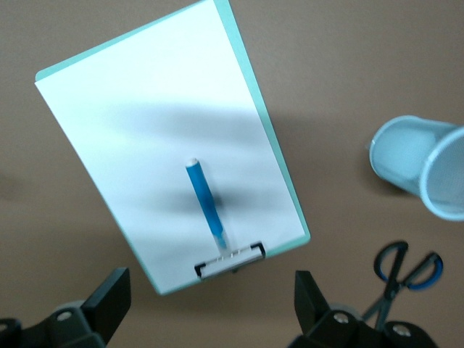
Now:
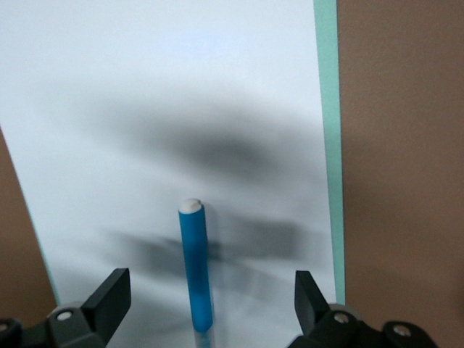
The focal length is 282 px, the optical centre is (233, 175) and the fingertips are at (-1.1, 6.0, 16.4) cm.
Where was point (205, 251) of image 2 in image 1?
[207, 187]
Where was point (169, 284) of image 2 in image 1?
[194, 217]
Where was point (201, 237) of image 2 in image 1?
[202, 179]
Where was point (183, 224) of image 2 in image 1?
[190, 174]
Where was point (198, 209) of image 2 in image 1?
[196, 163]
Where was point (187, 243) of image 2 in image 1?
[195, 184]
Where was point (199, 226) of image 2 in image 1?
[199, 173]
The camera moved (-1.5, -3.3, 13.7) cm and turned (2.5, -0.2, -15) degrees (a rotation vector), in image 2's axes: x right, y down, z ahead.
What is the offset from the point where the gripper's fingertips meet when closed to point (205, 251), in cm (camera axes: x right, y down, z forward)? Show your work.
Match in image 1: (207, 187)
Lens distortion: small
Corrected for the turn = (207, 187) rotated by (-2.5, 0.2, 15) degrees = (204, 192)
Shift in y = 192 - 251 = -59 px
Pixels from centre = 192 - 175 = 17 px
Depth = (focal length * move down - pixels from centre * move ahead) / shift = (282 * (-3.3) - 17 * 13.7) / (-59) = (-930.6 - 232.9) / (-59) = -1163.5 / (-59) = 19.7 cm
Right of the camera = (x - centre x) * depth / focal length = (205 - 233) * 19.7 / 282 = -2.0 cm
Down from the camera = (y - centre y) * depth / focal length = (251 - 175) * 19.7 / 282 = 5.3 cm
Offset = (right, down, depth) - fingertips = (-2.0, 5.3, 19.7) - (-1.1, 6.0, 16.4) = (-0.9, -0.7, 3.3) cm
Would closing now pinch that exact spot? no
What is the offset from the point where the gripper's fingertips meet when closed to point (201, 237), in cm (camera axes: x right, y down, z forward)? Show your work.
Match in image 1: (202, 179)
Lens distortion: small
Corrected for the turn = (202, 179) rotated by (-2.5, 0.2, 15) degrees = (201, 183)
Shift in y = 183 - 237 = -54 px
Pixels from centre = 183 - 175 = 8 px
Depth = (focal length * move down - pixels from centre * move ahead) / shift = (282 * (-3.3) - 8 * 13.7) / (-54) = (-930.6 - 109.6) / (-54) = -1040.2 / (-54) = 19.3 cm
Right of the camera = (x - centre x) * depth / focal length = (201 - 233) * 19.3 / 282 = -2.2 cm
Down from the camera = (y - centre y) * depth / focal length = (237 - 175) * 19.3 / 282 = 4.2 cm
Offset = (right, down, depth) - fingertips = (-2.2, 4.2, 19.3) - (-1.1, 6.0, 16.4) = (-1.1, -1.8, 2.9) cm
Would closing now pinch that exact spot? no
